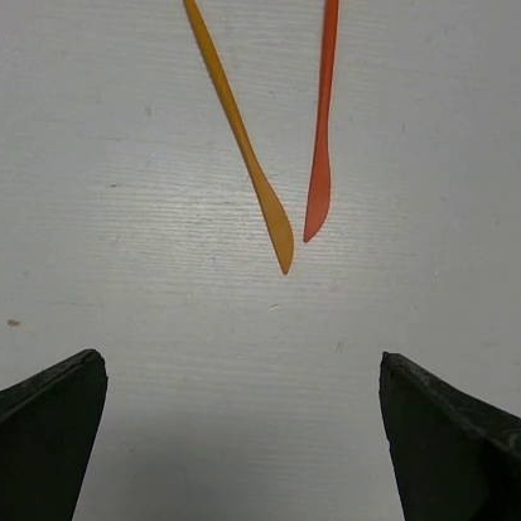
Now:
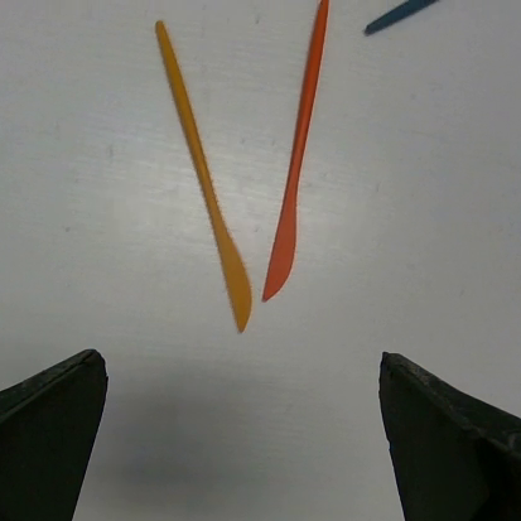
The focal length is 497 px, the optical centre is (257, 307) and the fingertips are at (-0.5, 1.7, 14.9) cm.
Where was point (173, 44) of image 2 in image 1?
[199, 7]
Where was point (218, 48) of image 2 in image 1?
[241, 10]
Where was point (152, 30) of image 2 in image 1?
out of view
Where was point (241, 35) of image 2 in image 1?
out of view
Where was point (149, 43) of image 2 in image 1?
[176, 9]
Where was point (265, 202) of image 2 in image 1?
[298, 148]
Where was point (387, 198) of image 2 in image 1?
[414, 136]
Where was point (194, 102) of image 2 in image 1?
[223, 62]
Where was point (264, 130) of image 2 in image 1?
[290, 84]
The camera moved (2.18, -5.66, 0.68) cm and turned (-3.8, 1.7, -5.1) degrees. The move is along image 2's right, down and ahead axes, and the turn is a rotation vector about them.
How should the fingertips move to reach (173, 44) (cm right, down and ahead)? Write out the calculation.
Same point in image 1: (199, 7)
Lens distortion: small
Corrected for the turn = (199, 7) rotated by (3.8, -1.7, 5.1) degrees = (211, -46)
Parallax in y = -46 − 44 = -90 px
Pixels from centre = -46 − 307 = -353 px
Depth = (focal length × move down − pixels from centre × move ahead) / parallax = (497 × (-5.66) − (-353) × 0.68) / (-90) = (-2813.02 − (-240.04)) / (-90) = -2572.98 / (-90) = 28.6 cm
Right of the camera ≈ -4.9 cm
Down from the camera ≈ -15.3 cm
Offset = (right, down, depth) − fingertips = (-4.9, -15.3, 28.6) − (-0.5, 1.7, 14.9) = (-4.4, -17.0, 13.7) cm
Between the fingers? no
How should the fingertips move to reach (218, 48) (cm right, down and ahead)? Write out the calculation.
Same point in image 1: (241, 10)
Lens distortion: small
Corrected for the turn = (241, 10) rotated by (3.8, -1.7, 5.1) degrees = (254, -38)
Parallax in y = -38 − 48 = -86 px
Pixels from centre = -38 − 307 = -345 px
Depth = (focal length × move down − pixels from centre × move ahead) / parallax = (497 × (-5.66) − (-345) × 0.68) / (-86) = (-2813.02 − (-234.6)) / (-86) = -2578.42 / (-86) = 30.0 cm
Right of the camera ≈ -2.4 cm
Down from the camera ≈ -15.8 cm
Offset = (right, down, depth) − fingertips = (-2.4, -15.8, 30.0) − (-0.5, 1.7, 14.9) = (-1.9, -17.5, 15.1) cm
Between the fingers? no
